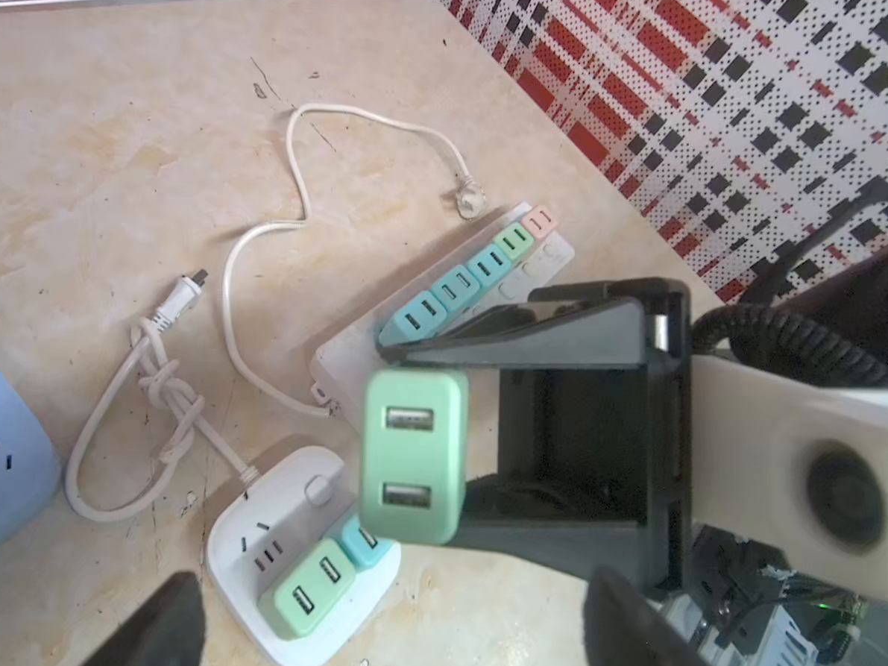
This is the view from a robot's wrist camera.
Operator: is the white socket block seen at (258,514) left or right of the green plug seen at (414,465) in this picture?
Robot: Left
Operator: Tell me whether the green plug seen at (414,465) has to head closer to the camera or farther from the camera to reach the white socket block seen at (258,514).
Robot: Farther
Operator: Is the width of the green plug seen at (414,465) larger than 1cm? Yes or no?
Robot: Yes
